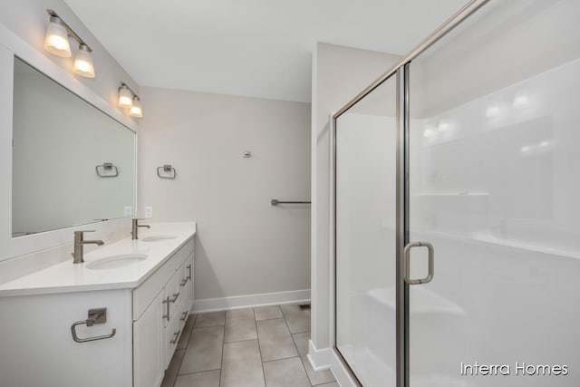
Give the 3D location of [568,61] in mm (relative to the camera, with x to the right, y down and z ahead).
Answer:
(758, -360, 616)

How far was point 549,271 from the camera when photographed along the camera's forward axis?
26.5 inches

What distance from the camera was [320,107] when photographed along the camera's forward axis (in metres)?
1.72

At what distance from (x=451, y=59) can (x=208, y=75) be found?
201 centimetres

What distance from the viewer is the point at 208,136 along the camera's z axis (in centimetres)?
252

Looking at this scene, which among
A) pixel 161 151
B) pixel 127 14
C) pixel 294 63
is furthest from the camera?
pixel 161 151

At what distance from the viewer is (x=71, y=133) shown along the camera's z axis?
57.6 inches

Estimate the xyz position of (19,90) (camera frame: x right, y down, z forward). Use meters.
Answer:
(-1.31, -0.50, 1.10)

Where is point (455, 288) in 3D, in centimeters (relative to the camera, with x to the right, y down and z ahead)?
(66, 38, 91)

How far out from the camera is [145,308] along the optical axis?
1.16 metres

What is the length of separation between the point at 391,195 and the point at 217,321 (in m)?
2.13

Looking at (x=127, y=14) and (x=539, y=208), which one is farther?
(x=127, y=14)

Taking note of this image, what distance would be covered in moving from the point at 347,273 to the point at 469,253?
2.72 ft

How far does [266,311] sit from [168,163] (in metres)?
1.93

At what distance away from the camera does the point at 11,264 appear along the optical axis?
3.40ft

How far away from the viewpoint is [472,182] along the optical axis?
0.82m

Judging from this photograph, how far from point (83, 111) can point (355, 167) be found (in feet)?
6.23

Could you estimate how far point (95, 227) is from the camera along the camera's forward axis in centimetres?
167

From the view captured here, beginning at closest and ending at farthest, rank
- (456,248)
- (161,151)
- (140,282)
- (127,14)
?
(456,248) < (140,282) < (127,14) < (161,151)

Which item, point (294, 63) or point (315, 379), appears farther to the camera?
point (294, 63)

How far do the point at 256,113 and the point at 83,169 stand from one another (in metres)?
1.68

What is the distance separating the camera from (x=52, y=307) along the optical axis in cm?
97

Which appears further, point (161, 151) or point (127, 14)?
point (161, 151)
